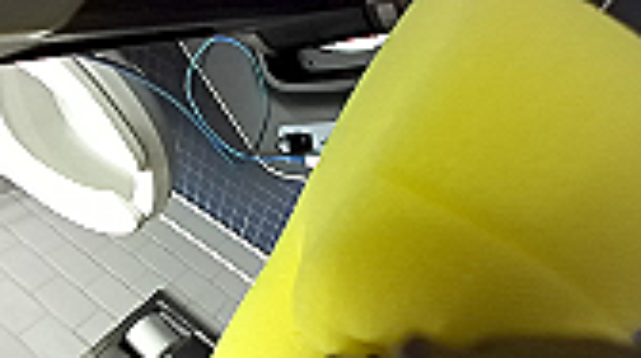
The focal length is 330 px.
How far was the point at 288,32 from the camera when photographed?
353 millimetres

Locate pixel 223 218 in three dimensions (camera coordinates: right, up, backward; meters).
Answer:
(-0.295, -0.124, -1.116)

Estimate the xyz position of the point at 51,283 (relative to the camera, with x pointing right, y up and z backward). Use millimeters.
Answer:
(-698, -274, -889)

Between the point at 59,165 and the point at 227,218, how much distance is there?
53.2cm

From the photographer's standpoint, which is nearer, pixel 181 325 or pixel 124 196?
pixel 124 196

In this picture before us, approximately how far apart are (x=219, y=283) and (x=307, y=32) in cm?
84.2

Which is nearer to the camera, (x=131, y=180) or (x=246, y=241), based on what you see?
(x=131, y=180)

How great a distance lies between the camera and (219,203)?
3.592ft

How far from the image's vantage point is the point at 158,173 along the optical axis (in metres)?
0.562

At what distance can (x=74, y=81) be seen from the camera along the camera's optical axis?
0.481 m

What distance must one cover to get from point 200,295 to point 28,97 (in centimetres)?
63.3

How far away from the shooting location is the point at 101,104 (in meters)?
0.488

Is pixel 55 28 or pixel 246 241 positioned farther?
pixel 246 241

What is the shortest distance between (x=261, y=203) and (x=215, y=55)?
56.6cm

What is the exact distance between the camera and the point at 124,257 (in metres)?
0.979

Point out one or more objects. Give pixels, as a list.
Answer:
- sponge (459, 192)

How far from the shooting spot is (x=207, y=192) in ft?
3.608

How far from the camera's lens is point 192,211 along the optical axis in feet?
3.734
